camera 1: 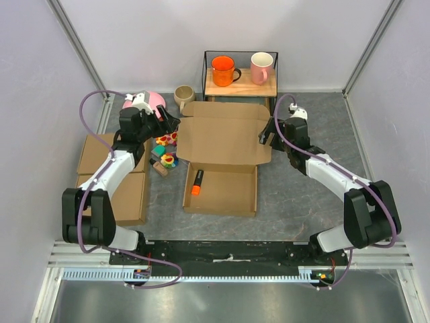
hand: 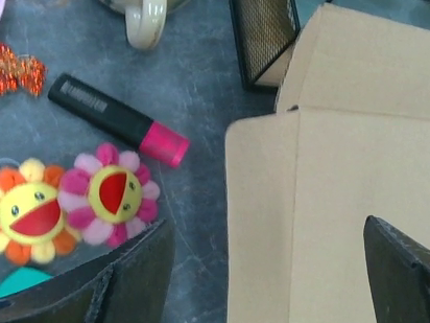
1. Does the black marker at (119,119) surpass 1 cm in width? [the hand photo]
yes
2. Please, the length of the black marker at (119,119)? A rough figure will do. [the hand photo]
roughly 11 cm
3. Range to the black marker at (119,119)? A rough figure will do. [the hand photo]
roughly 30 cm
